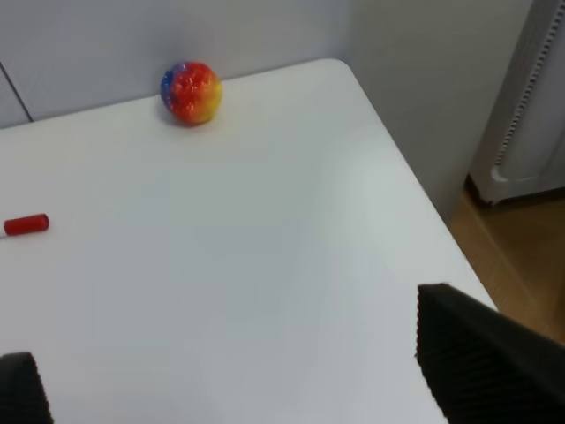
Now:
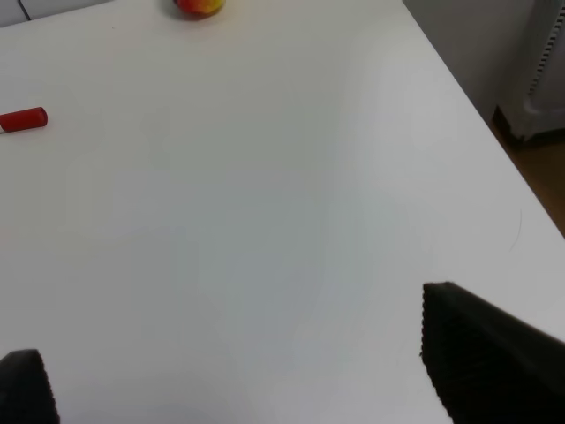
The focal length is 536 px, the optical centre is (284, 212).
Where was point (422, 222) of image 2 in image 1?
[391, 341]
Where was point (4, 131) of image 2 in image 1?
[7, 235]
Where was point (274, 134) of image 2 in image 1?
[259, 246]
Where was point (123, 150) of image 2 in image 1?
[119, 259]
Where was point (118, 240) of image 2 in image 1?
[114, 354]
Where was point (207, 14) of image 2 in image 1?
[198, 118]
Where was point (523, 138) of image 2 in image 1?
[491, 202]
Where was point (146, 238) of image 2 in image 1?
[141, 353]
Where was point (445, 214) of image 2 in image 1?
[412, 334]
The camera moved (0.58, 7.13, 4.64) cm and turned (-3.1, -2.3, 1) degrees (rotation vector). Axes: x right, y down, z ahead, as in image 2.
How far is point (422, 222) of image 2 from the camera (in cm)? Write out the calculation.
Same point in image 1: (391, 341)
Lens distortion: small
Without the rotation = (391, 341) rotated by (3.1, 2.3, -1) degrees = (414, 310)
Disparity in y = 310 - 222 = 88 px
Pixels from centre = 310 - 212 = 98 px
Depth = (focal length * move down - pixels from centre * move ahead) / disparity = (536 * 7.13 - 98 * 4.64) / 88 = (3821.68 - 454.72) / 88 = 3366.96 / 88 = 38.3 cm
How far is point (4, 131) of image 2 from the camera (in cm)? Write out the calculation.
Same point in image 1: (7, 235)
Lens distortion: small
Without the rotation = (7, 235) rotated by (3.1, 2.3, -1) degrees = (34, 210)
Disparity in y = 210 - 131 = 79 px
Pixels from centre = 210 - 212 = -2 px
Depth = (focal length * move down - pixels from centre * move ahead) / disparity = (536 * 7.13 - (-2) * 4.64) / 79 = (3821.68 - (-9.28)) / 79 = 3830.96 / 79 = 48.5 cm
